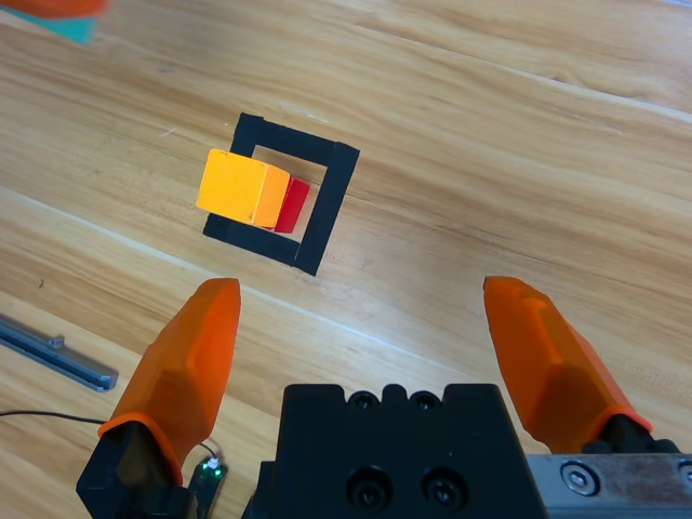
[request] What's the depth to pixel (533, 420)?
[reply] 11.5 cm
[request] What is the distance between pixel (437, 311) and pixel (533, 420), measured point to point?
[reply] 20.1 cm
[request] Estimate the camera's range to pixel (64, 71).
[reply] 36.9 cm
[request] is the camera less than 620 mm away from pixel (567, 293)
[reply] yes
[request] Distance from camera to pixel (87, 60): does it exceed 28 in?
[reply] no
